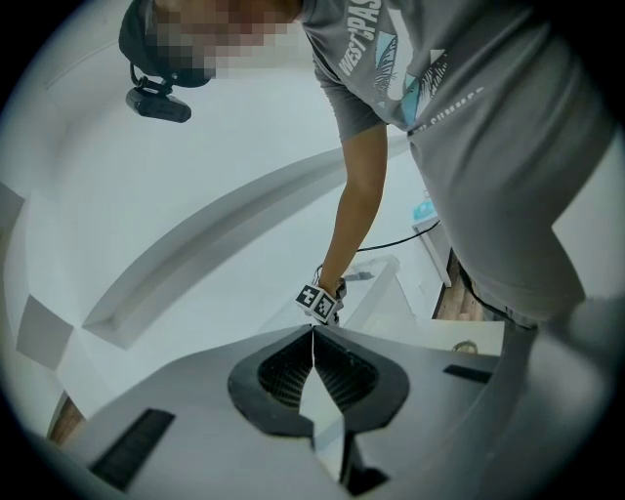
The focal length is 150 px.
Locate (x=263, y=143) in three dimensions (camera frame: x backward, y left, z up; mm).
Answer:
(-526, 210, 454)

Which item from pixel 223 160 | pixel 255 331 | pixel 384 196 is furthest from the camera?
pixel 384 196

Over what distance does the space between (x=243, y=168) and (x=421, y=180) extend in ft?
5.946

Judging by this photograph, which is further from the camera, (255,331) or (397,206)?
(397,206)

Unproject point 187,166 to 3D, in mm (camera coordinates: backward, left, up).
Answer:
(-389, 449, 300)

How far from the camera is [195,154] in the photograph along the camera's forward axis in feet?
1.336

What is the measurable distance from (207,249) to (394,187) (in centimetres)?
131.9

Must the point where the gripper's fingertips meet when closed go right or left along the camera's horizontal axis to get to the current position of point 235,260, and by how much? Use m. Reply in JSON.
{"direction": "left", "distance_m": 0.316}

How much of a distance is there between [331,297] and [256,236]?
16.28 inches

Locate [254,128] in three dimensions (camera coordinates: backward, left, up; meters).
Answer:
(-0.531, 0.265, 0.554)

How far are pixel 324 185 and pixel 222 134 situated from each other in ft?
1.874

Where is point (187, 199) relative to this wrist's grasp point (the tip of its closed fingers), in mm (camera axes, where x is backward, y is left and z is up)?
(-264, 410, 216)

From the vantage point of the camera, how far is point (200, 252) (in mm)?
502

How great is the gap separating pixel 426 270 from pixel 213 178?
141.0 cm

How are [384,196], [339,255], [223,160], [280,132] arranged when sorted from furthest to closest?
[384,196]
[280,132]
[223,160]
[339,255]

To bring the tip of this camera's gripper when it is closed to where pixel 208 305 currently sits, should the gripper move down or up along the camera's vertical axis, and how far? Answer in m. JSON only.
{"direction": "down", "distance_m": 0.156}

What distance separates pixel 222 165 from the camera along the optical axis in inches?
17.31

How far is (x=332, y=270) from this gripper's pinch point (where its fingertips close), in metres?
0.262

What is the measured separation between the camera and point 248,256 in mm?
572

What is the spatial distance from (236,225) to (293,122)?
612 millimetres

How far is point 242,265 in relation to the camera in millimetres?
556

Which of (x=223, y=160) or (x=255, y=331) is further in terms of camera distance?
(x=255, y=331)

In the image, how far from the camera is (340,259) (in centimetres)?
35.6

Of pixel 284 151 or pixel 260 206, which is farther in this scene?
pixel 260 206

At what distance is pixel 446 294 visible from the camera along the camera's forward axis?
100.0 cm

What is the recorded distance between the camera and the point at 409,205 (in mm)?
1098

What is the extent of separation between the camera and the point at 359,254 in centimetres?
77.2
